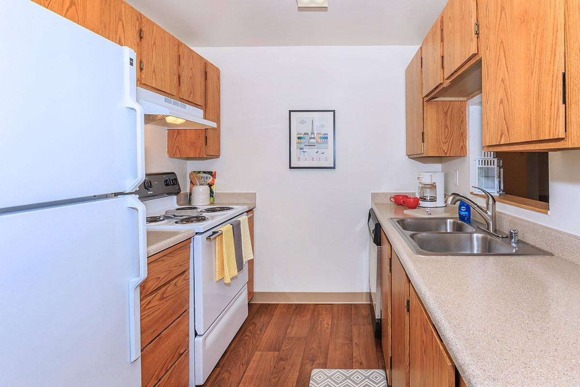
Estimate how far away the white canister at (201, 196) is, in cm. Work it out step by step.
Edge pixels: (200, 185), (200, 205)
Physical span ≈ 18.0 cm
Span in the image = 205 − 185 = 20 px
Focal length ≈ 340 px
Depth = focal length × physical span / span in the image = 340 × 18.0 / 20 = 306.0 cm
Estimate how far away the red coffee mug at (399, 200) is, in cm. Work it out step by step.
Edge pixels: (389, 197), (408, 197)
Physical span ≈ 15.8 cm
Span in the image = 408 − 389 = 19 px
Depth = focal length × physical span / span in the image = 340 × 15.8 / 19 = 282.7 cm
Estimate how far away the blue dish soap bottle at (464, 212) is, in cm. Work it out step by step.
Edge pixels: (464, 202), (464, 222)
Physical span ≈ 12.6 cm
Span in the image = 222 − 202 = 20 px
Depth = focal length × physical span / span in the image = 340 × 12.6 / 20 = 214.2 cm
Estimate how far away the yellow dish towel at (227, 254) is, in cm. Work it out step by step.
Edge pixels: (224, 225), (227, 283)
Physical span ≈ 37.6 cm
Span in the image = √((227 − 224)² + (283 − 225)²) = 58 px
Depth = focal length × physical span / span in the image = 340 × 37.6 / 58 = 220.4 cm
